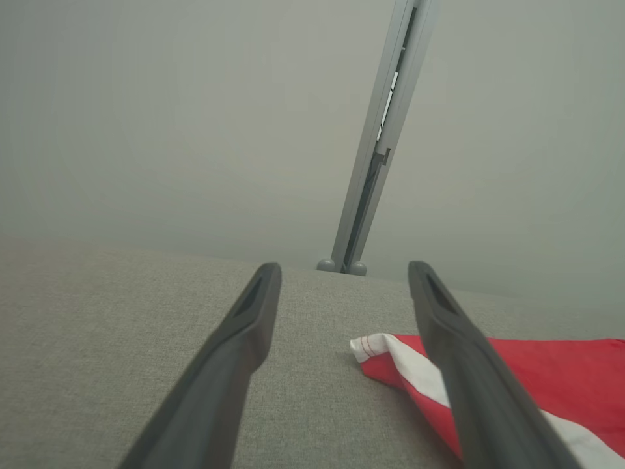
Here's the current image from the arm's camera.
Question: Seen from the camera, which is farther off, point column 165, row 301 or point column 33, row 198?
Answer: point column 33, row 198

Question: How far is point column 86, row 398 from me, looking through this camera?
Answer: 0.201 meters

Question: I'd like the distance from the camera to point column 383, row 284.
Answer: 0.412 meters

